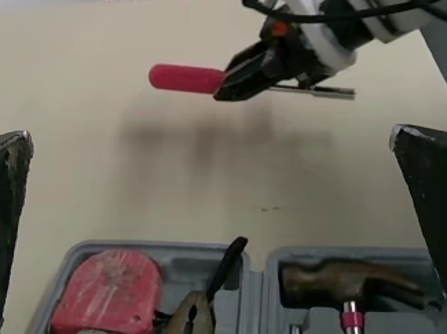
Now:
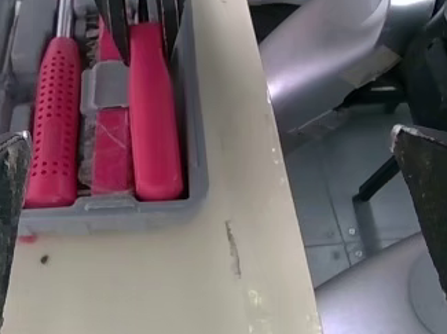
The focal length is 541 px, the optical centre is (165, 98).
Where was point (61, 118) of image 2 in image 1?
out of view
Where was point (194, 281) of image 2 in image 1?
out of view
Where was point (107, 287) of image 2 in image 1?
out of view
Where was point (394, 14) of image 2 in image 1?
out of view
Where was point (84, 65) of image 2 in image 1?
out of view
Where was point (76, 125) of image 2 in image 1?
out of view
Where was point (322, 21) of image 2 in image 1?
out of view
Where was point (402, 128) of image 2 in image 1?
on the gripper
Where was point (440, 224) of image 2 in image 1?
on the gripper
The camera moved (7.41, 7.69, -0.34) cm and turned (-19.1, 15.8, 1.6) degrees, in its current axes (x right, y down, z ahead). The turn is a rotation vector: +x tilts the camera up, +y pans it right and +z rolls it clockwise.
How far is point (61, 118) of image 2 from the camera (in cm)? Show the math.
Match in image 1: out of view, so can't triangulate
Estimated depth ~ 25.6 cm
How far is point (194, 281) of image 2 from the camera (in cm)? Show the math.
Match in image 1: out of view, so can't triangulate
Estimated depth ~ 23.1 cm
